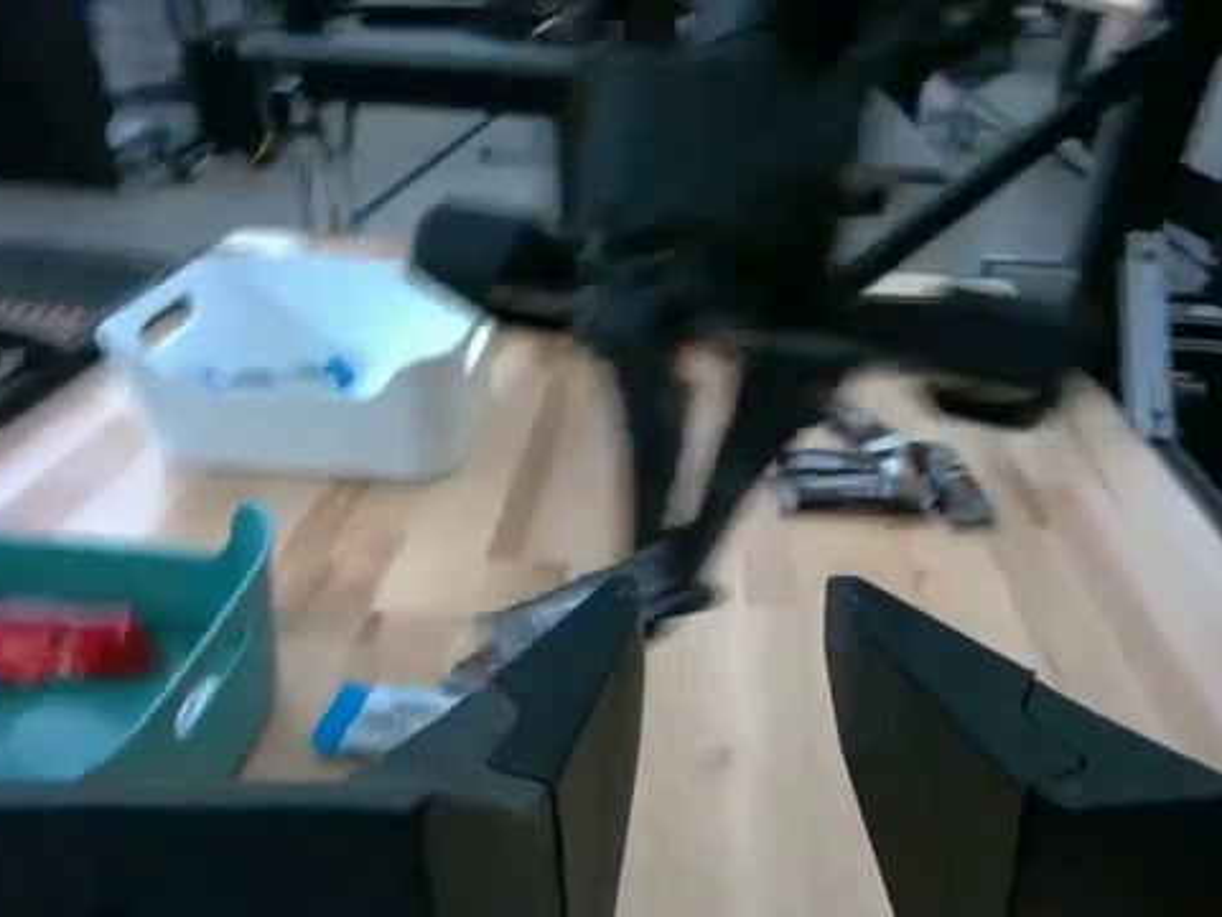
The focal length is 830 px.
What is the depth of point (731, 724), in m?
0.34
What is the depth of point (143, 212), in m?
3.39
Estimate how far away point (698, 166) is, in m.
0.18
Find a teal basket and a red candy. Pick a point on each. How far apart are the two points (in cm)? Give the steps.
Teal basket: pixel (171, 724), depth ~ 24.6 cm
Red candy: pixel (34, 640), depth ~ 32.7 cm
Offset across the image ~ 10.5 cm
Depth offset = 32.7 - 24.6 = 8.1 cm
Distance = sqrt(offset across the image**2 + depth offset**2) = sqrt(10.5**2 + 8.1**2) = 13.3 cm
